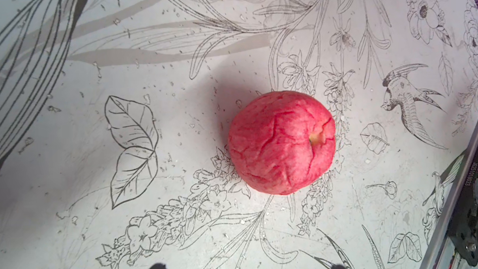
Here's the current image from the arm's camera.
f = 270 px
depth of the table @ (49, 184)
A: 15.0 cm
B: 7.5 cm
A

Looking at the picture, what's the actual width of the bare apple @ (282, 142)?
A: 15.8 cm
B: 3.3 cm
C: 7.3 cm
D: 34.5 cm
C

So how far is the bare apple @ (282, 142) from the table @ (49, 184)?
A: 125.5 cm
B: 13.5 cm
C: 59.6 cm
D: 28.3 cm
B

